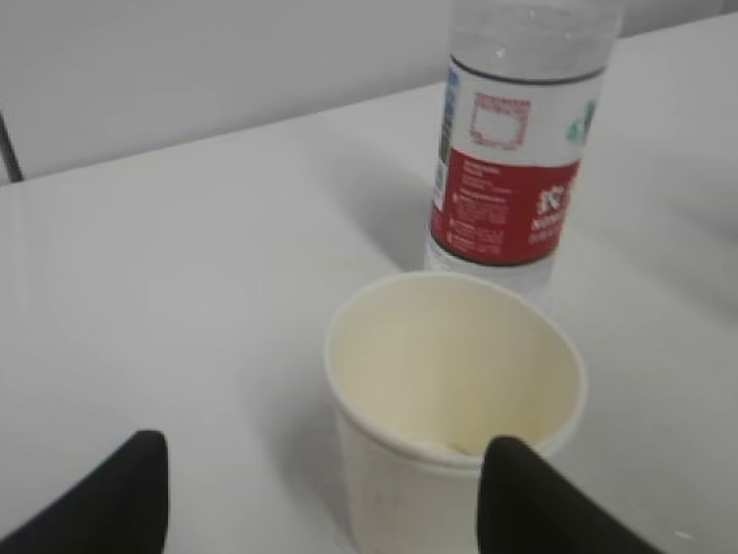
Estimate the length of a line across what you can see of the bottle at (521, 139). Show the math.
Real size ≈ 5.8 cm
Edges: (442, 131), (583, 147)
Size in the image = √((583 − 442)² + (147 − 131)²) = 142 px
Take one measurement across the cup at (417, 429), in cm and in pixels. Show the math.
Real size ≈ 9.8 cm
Edges: (350, 532), (510, 290)
Size in the image = √((510 − 350)² + (532 − 290)²) = 290 px
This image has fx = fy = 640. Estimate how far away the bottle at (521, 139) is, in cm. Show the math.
Distance = focal length × real size ÷ size in the image = 640 × 5.8 ÷ 142 = 26.1 cm
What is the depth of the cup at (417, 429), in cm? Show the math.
Distance = focal length × real size ÷ size in the image = 640 × 9.8 ÷ 290 = 21.6 cm
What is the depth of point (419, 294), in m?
0.210
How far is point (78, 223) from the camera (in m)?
0.395
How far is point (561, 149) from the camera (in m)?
0.262
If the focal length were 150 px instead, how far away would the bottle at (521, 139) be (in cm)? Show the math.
Distance = focal length × real size ÷ size in the image = 150 × 5.8 ÷ 142 = 6.1 cm
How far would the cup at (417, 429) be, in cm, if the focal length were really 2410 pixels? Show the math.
Distance = focal length × real size ÷ size in the image = 2410 × 9.8 ÷ 290 = 81.4 cm
